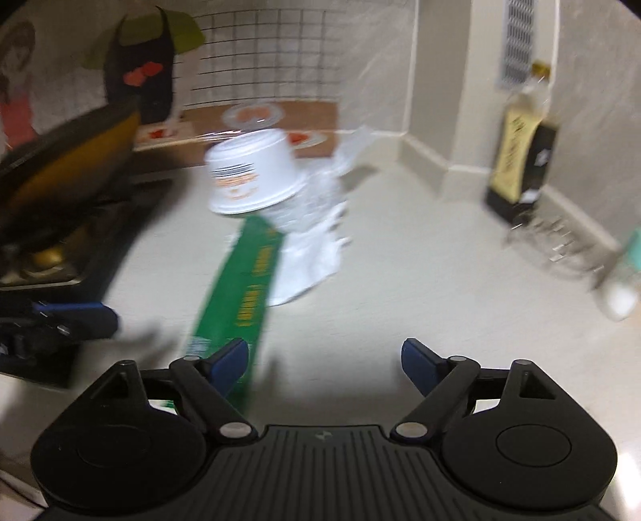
Is the gap between the camera and pixel 319,335 smaller than 0.09m?
nope
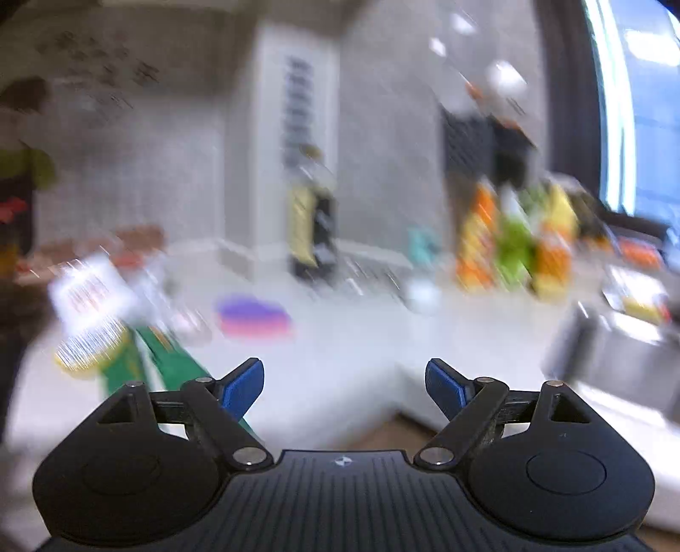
Is the gap between the camera and pixel 382,308 smaller than 0.4m?
nope
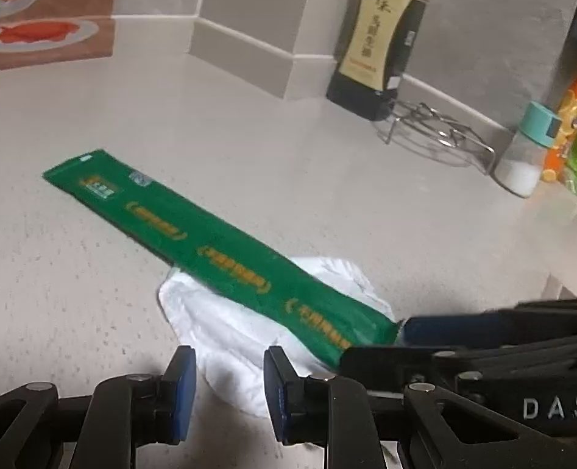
Is the gap between the camera and pixel 248,309 smaller than 0.33m?
yep
